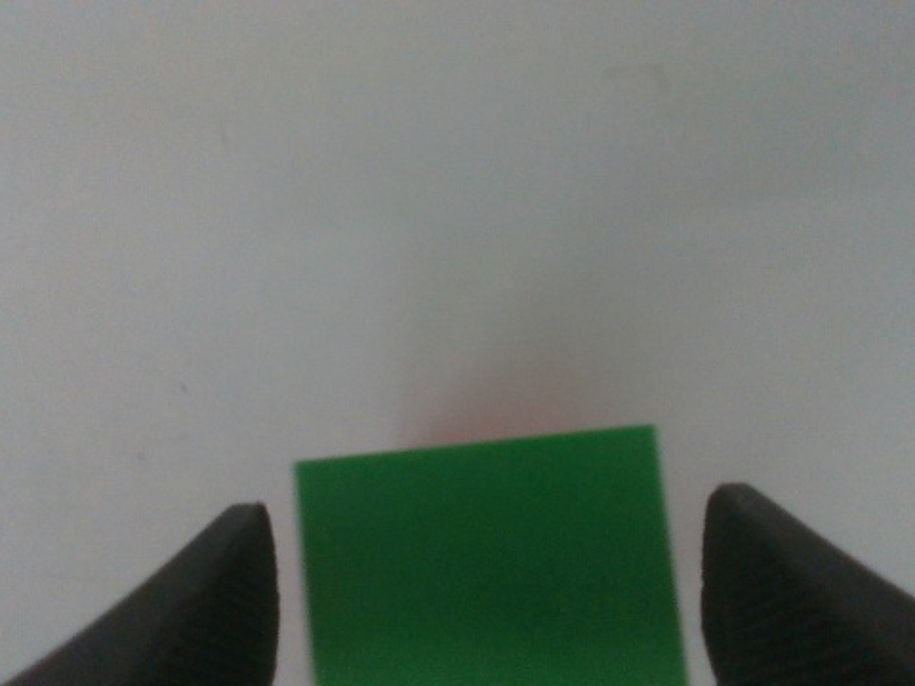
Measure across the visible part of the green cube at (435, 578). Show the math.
Actual span ≈ 5.3 cm
Edges: (306, 592), (670, 554)
Span in the image = √((670 - 306)² + (592 - 554)²) = 366 px
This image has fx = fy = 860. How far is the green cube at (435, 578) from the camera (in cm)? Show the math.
Depth = focal length × actual span / span in the image = 860 × 5.3 / 366 = 12.5 cm
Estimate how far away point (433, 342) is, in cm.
21.5
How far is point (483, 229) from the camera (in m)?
0.218
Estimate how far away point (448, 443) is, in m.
0.210
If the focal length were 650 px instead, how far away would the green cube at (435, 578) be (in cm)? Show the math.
Depth = focal length × actual span / span in the image = 650 × 5.3 / 366 = 9.4 cm
